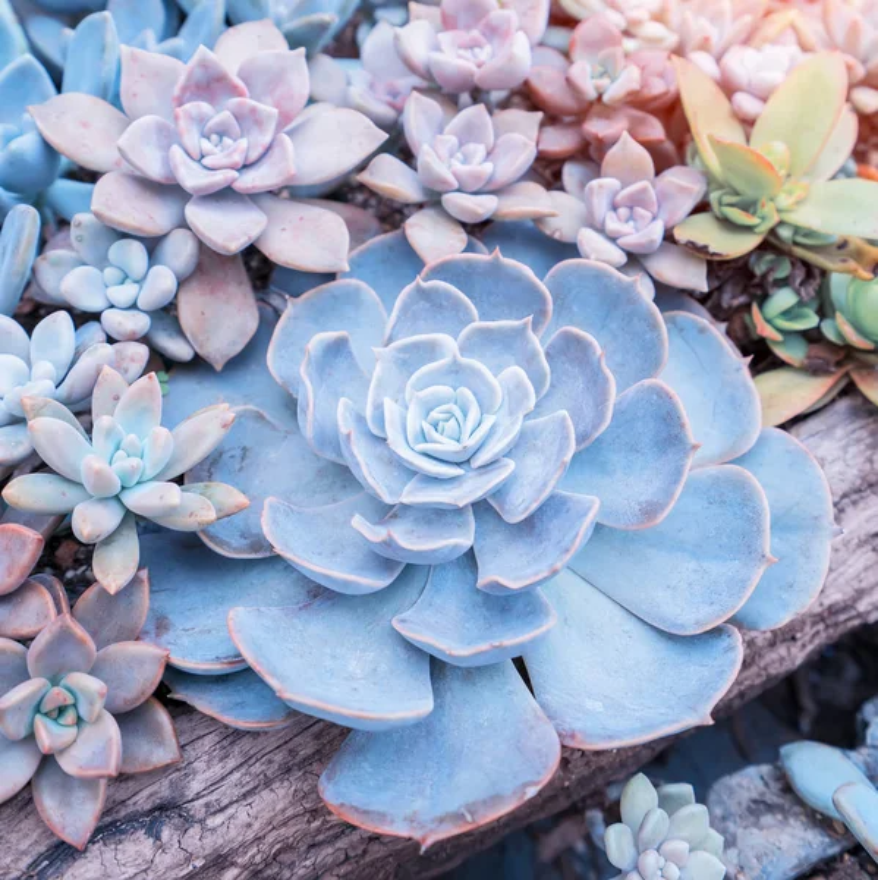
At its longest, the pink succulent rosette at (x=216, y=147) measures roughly 0.096 metres.
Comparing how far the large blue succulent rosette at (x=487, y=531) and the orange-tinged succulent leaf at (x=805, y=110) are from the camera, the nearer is the large blue succulent rosette.
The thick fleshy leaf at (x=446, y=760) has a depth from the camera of 0.342 metres.
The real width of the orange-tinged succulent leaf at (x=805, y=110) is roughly 0.022 metres.
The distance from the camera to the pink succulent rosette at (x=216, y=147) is 0.384 metres.
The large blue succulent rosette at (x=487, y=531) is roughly 0.185 metres across.
